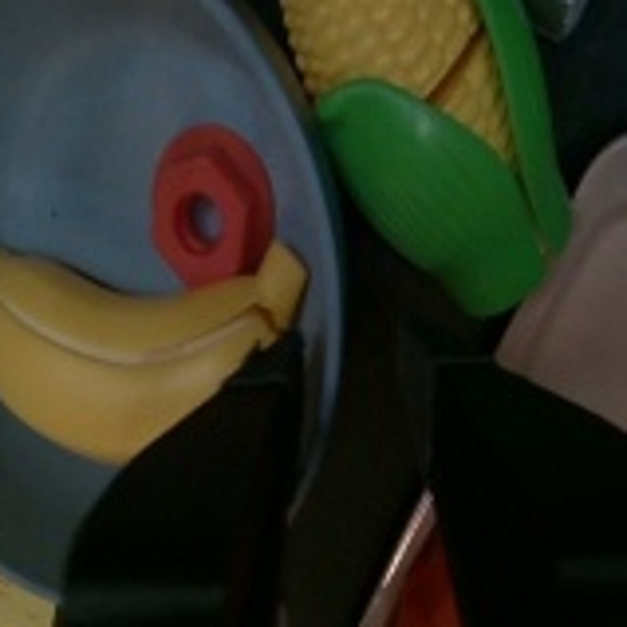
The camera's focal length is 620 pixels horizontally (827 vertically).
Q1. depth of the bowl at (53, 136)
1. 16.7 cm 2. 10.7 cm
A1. 1

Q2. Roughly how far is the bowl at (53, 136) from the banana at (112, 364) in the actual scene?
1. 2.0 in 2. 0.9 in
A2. 1

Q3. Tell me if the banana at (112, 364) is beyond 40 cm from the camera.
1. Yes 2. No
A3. 2

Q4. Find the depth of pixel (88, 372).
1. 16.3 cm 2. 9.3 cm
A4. 1

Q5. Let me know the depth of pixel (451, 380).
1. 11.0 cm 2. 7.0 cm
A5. 1

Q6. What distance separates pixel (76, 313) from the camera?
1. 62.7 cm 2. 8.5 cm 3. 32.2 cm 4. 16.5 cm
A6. 4

